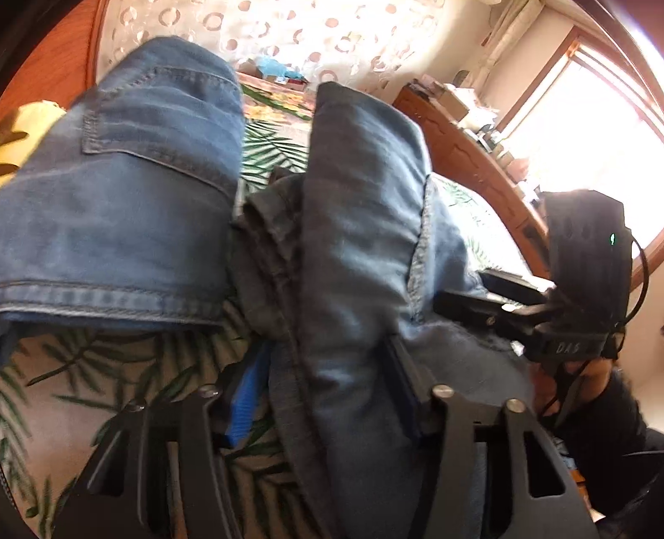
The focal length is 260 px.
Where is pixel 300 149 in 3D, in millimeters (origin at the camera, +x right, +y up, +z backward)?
(-32, 124, -247)

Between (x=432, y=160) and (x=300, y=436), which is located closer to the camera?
(x=300, y=436)

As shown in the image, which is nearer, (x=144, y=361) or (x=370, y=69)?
(x=144, y=361)

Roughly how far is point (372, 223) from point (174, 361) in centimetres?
11.3

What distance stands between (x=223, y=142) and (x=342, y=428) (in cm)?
17.0

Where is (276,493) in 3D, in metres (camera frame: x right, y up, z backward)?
(-0.023, -0.097, -0.079)

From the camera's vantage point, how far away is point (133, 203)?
0.08m

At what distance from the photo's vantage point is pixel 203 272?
105mm

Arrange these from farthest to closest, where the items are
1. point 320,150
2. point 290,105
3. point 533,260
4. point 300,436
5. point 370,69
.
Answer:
point 370,69 → point 533,260 → point 290,105 → point 320,150 → point 300,436

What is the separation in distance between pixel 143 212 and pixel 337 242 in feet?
0.27

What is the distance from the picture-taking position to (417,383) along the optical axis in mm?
79

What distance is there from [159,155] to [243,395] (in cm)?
11.7

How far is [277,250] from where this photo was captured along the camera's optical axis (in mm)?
119

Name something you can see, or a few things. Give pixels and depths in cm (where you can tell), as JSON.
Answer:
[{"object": "bright window", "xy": [592, 136]}, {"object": "wooden headboard shelf", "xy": [470, 145], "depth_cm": 130.3}]

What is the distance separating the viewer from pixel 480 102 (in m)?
1.46

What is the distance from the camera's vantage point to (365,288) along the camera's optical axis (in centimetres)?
10.5

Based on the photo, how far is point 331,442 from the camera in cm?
8.4

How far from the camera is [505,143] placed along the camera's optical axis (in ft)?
4.44
